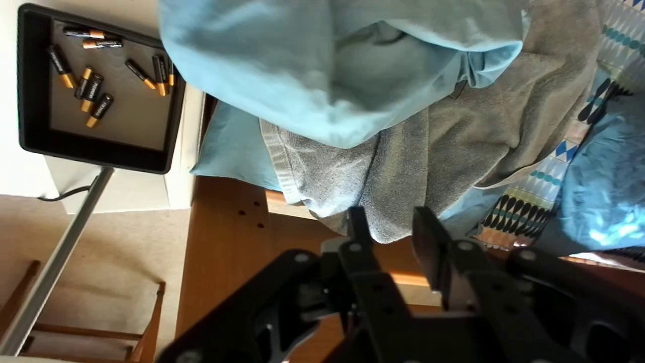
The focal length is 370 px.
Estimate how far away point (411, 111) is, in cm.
50.0
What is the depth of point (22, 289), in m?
1.52
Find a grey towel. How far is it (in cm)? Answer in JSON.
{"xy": [475, 141], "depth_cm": 64.2}
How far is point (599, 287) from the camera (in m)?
0.10
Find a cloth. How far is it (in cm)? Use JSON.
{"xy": [345, 82], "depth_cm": 45.4}
